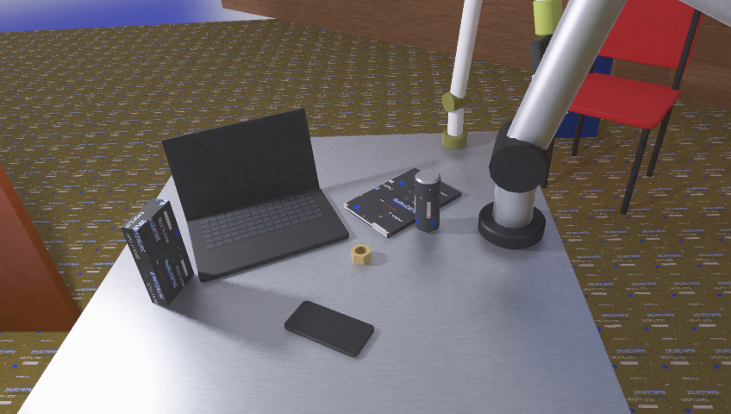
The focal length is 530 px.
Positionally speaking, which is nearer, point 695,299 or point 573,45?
point 573,45

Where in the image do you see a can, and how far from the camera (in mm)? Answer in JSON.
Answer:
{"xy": [427, 200], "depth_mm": 1088}

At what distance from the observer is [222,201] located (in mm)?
1224

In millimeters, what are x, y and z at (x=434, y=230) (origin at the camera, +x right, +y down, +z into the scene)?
(150, 51, 1139)

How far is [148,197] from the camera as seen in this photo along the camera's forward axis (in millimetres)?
2738

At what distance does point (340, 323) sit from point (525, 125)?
488 millimetres

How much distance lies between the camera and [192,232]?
3.857 feet

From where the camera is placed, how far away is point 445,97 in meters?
1.370

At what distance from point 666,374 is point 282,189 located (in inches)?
54.29

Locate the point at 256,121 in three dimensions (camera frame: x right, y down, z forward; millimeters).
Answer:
(-247, -194, 1189)

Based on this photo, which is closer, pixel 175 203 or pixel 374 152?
pixel 175 203

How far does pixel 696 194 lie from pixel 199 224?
7.622 feet

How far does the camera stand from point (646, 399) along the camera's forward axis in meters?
1.628

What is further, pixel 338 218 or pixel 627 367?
pixel 627 367

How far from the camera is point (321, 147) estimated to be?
4.873 feet

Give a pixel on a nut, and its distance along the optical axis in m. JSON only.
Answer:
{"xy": [361, 254], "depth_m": 1.098}

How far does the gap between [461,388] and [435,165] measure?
0.674 metres

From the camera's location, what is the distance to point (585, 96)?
235.2 cm

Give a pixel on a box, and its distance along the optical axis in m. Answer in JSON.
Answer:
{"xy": [159, 251], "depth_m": 0.960}

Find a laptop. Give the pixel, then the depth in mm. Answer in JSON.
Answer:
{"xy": [251, 193], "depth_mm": 1242}

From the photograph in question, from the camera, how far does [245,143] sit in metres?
1.197
